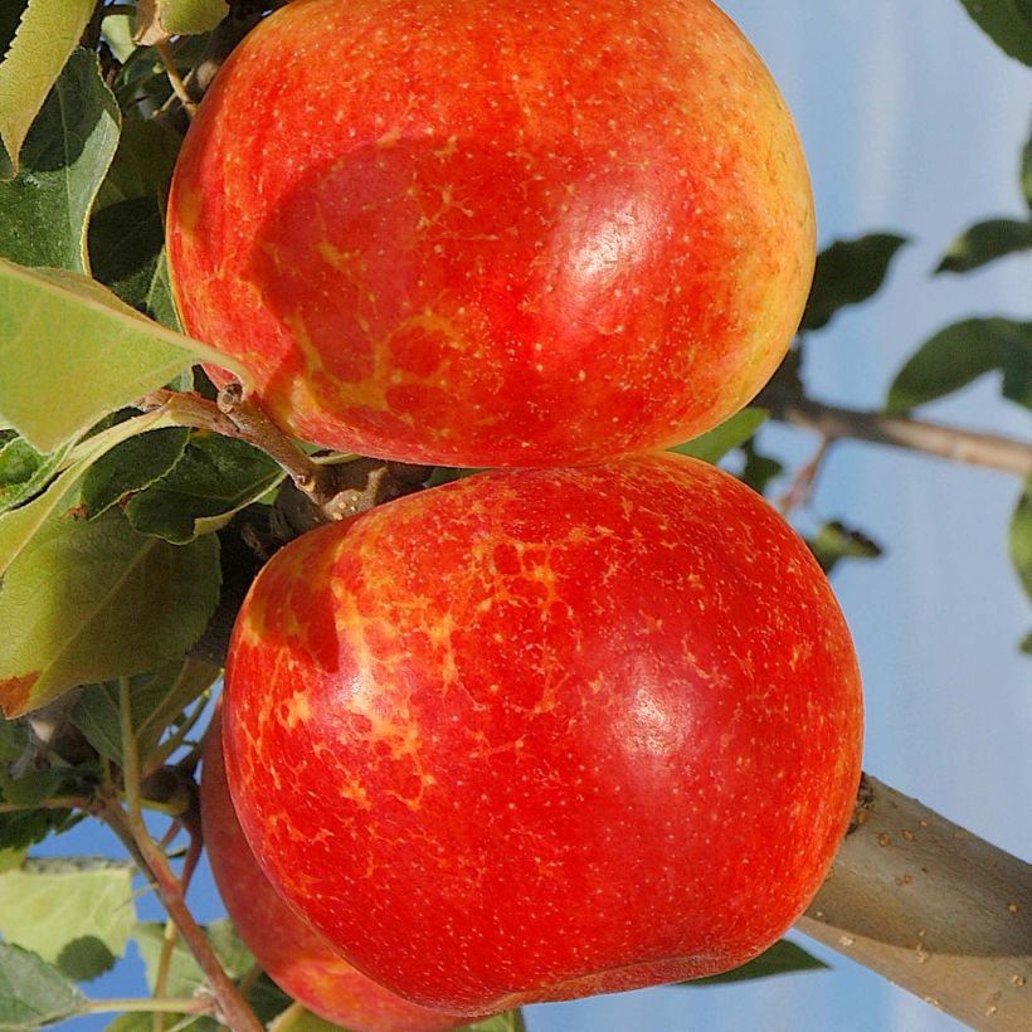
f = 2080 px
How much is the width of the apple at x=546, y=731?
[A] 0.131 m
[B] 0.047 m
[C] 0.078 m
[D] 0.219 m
C
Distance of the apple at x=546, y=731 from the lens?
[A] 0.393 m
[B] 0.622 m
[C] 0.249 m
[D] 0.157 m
C
